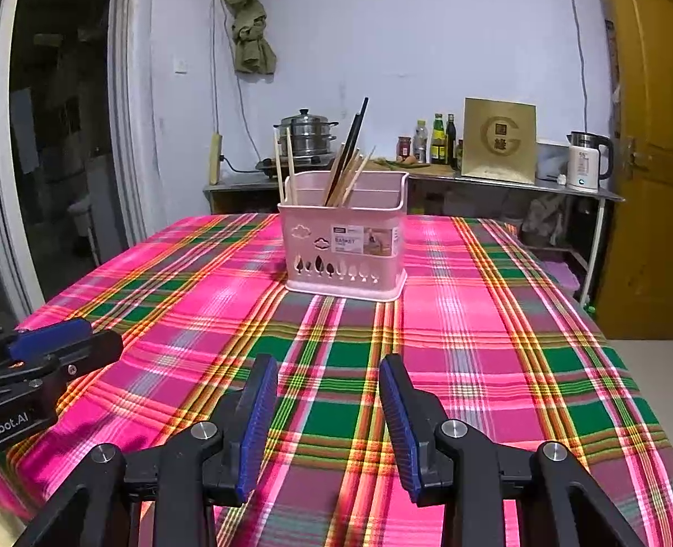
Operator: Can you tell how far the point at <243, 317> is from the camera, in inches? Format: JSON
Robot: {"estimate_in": 14.6}
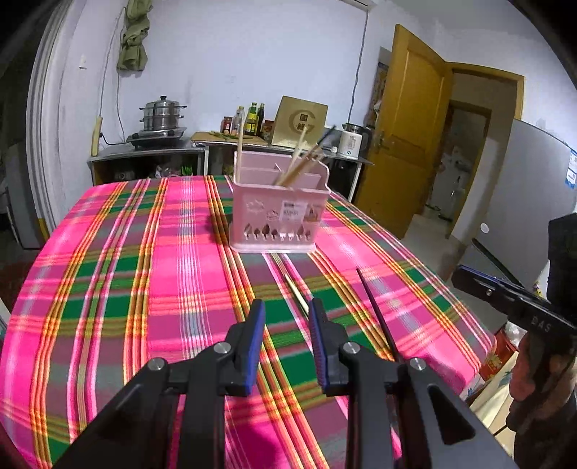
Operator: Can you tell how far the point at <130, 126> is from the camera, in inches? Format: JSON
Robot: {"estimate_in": 44.5}
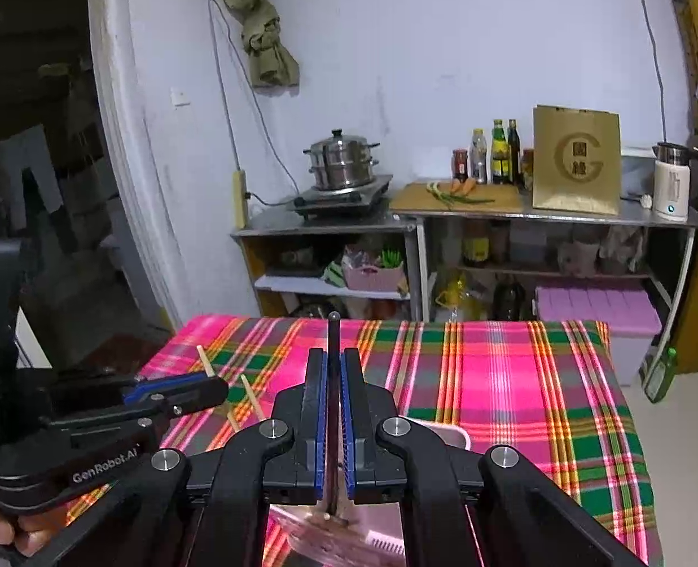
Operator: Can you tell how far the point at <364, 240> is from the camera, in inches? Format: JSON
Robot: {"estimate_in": 49.0}
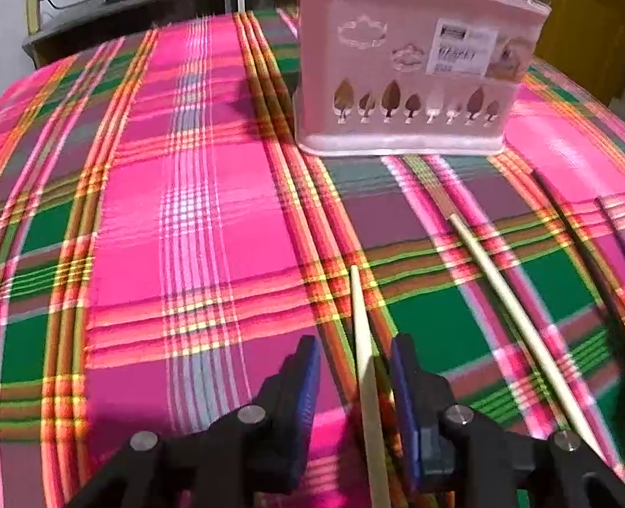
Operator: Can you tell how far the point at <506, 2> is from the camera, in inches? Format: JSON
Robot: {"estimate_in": 5.2}
